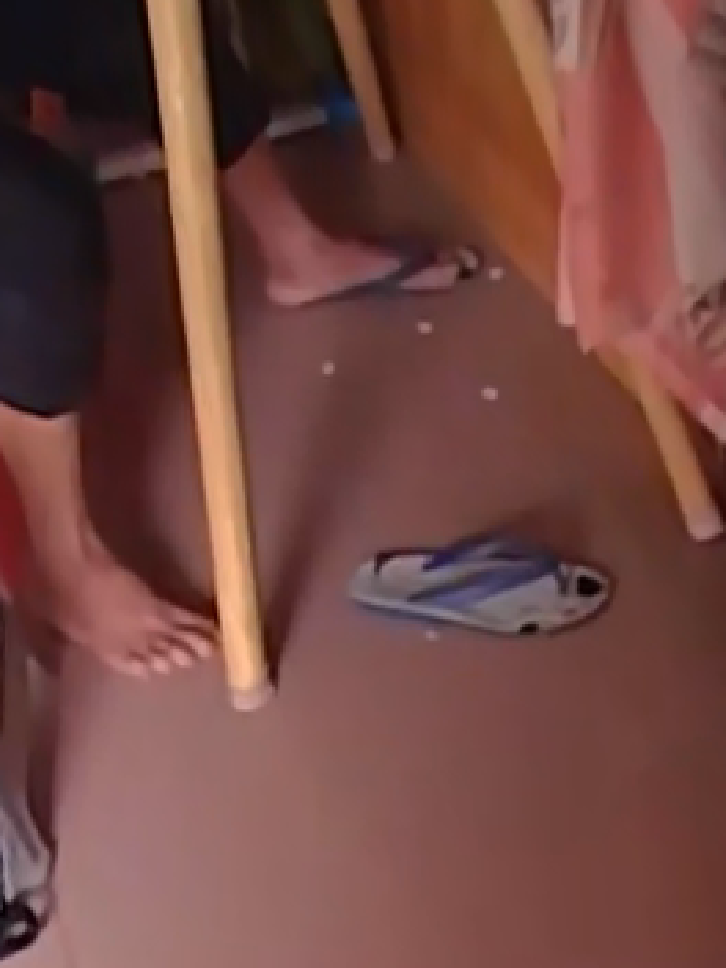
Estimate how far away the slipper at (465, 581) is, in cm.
162.0
